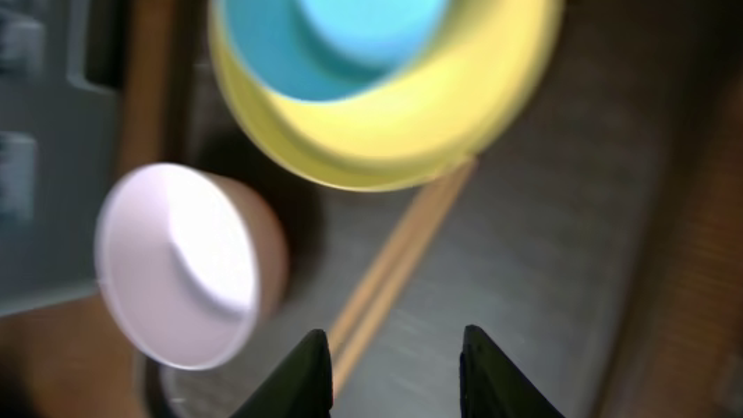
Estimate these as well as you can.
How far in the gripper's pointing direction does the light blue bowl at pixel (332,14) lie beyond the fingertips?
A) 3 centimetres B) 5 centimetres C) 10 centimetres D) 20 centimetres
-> D) 20 centimetres
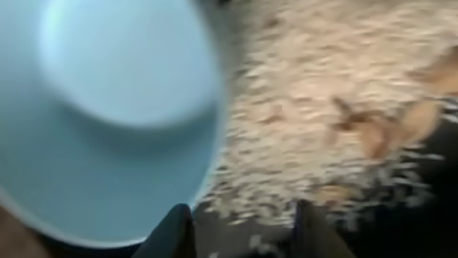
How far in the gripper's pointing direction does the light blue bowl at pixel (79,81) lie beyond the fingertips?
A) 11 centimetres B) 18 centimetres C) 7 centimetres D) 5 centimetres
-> A) 11 centimetres
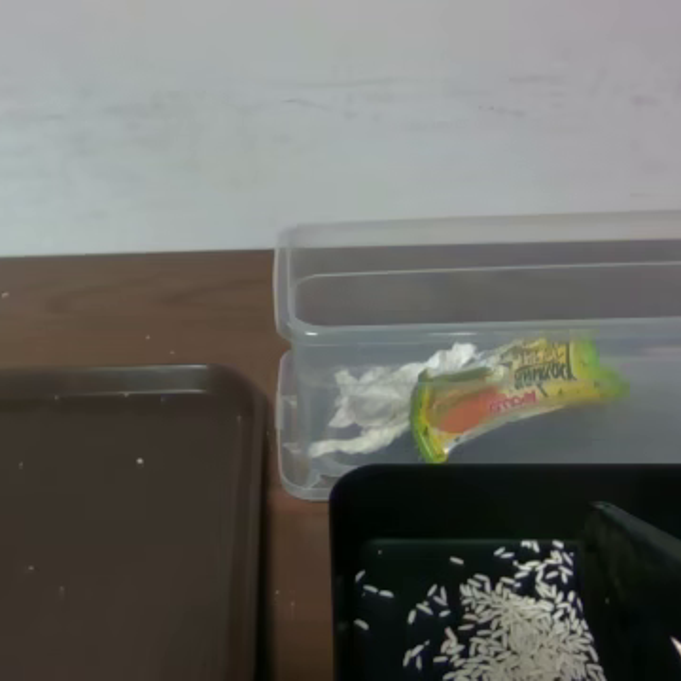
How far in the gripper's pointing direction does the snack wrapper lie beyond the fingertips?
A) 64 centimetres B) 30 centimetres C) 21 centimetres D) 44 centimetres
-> C) 21 centimetres
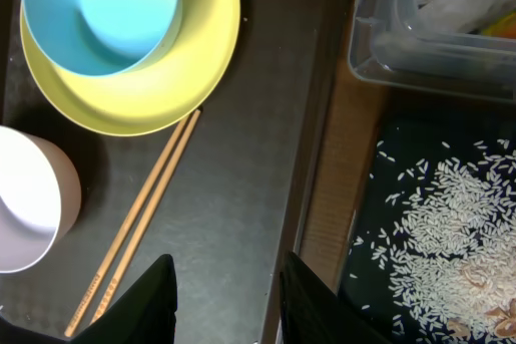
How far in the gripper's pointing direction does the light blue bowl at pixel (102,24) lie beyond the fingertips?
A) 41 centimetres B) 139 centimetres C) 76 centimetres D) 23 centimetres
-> D) 23 centimetres
